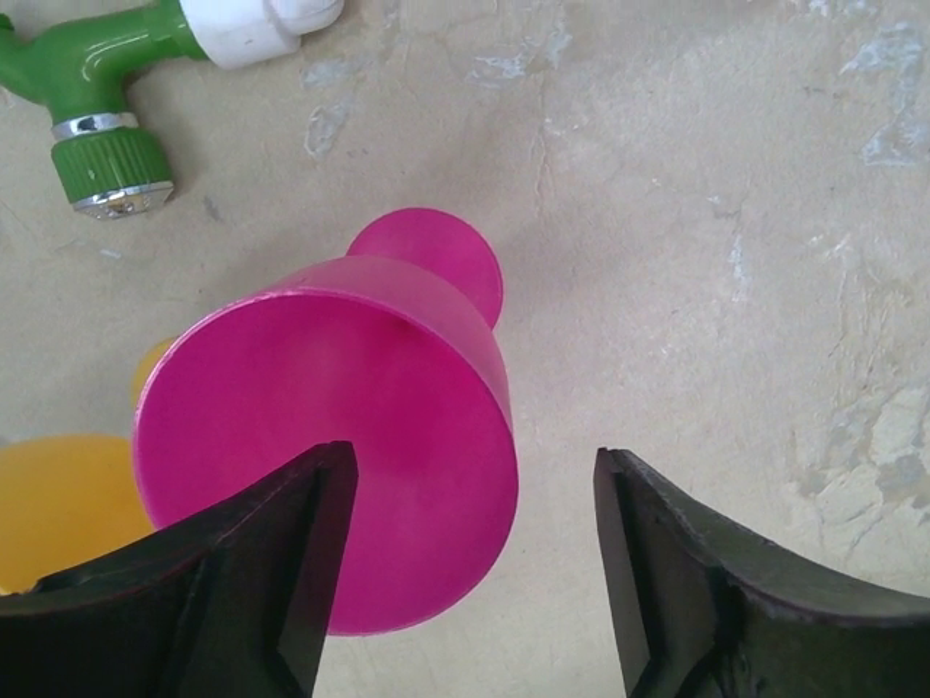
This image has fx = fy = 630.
Input: Would swinging the camera left bring the yellow cup @ (32, 509) closer to the middle of the image?
Output: Yes
Input: Should a person facing the camera turn right to look at the green fitting @ (67, 69)?
Output: Yes
Input: Moving the yellow cup @ (32, 509) away from the photo's centre by pushing: which side is the pusher on, right or left?
Output: Right
